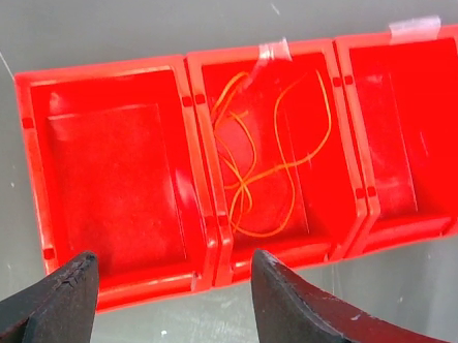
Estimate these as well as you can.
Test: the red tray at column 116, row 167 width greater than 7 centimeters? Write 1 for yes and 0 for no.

1

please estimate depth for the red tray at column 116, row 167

It's about 35.8 centimeters away.

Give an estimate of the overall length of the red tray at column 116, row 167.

Probably 17.8 centimeters.

